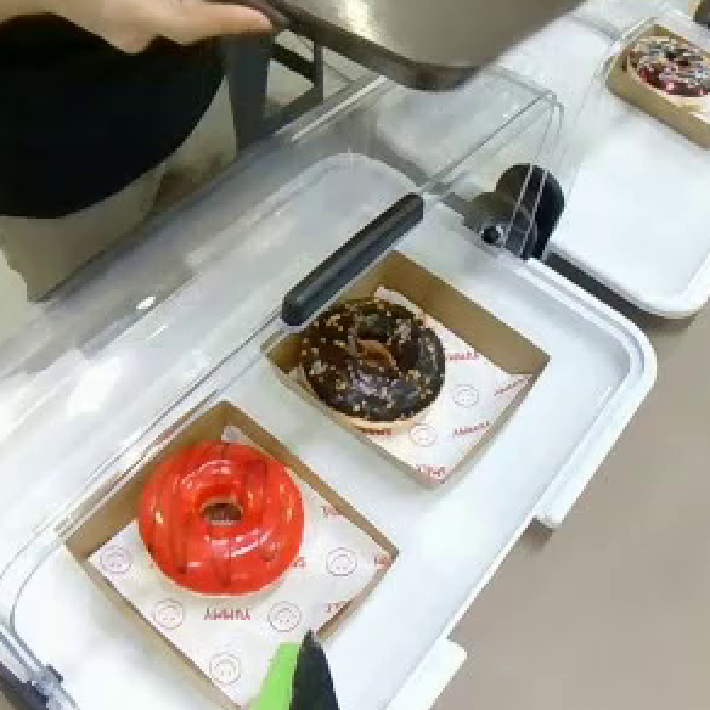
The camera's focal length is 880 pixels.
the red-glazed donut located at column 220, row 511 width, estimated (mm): 93
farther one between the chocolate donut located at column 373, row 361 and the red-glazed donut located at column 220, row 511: chocolate donut
